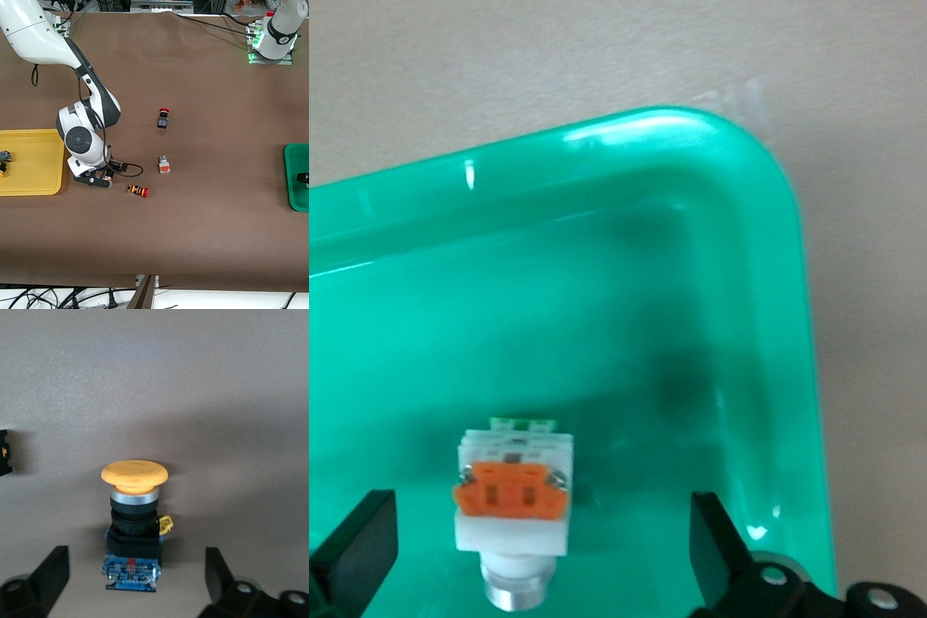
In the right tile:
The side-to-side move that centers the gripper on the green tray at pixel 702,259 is 5.0 centimetres to the right.
